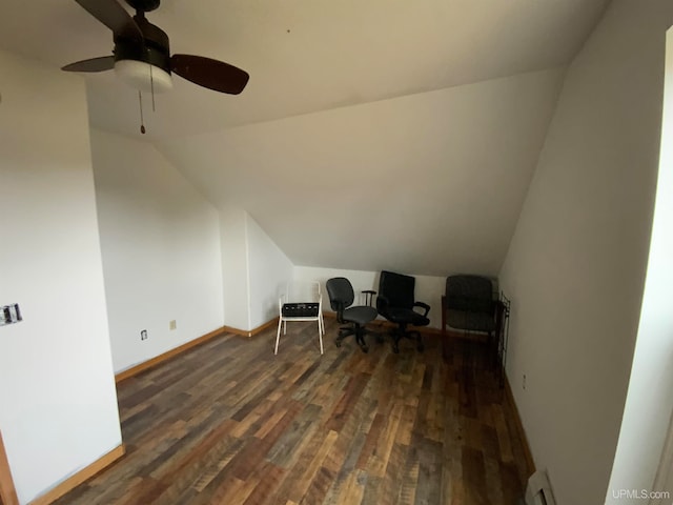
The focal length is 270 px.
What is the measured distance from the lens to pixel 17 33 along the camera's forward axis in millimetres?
1194

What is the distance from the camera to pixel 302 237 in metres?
3.63

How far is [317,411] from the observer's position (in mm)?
2215

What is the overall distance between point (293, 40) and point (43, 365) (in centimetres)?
214

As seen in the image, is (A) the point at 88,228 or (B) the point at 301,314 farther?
(B) the point at 301,314

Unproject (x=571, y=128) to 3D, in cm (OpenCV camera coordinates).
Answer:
(122, -64, 140)

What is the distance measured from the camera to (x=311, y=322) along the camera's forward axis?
163 inches

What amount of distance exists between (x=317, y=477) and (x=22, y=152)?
2.41m

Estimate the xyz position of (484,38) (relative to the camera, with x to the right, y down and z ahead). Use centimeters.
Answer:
(67, -97, 121)

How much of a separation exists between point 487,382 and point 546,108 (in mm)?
2375

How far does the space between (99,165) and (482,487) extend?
374cm

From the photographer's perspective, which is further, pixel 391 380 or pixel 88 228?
pixel 391 380

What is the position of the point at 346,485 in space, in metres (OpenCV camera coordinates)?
(0.06, 1.38, 1.59)

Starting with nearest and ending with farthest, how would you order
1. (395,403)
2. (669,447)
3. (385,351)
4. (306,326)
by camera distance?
(669,447) < (395,403) < (385,351) < (306,326)

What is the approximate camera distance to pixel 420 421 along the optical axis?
212 centimetres

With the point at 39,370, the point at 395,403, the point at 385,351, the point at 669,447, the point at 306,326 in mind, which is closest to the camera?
the point at 669,447

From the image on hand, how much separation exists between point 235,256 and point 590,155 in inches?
135

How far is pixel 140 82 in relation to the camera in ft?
3.42

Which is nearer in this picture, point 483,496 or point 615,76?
point 615,76

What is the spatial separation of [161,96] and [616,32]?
2.34m

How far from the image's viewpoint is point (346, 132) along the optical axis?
79.9 inches

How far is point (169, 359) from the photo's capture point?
3.03m

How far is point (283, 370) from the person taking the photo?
9.24 ft
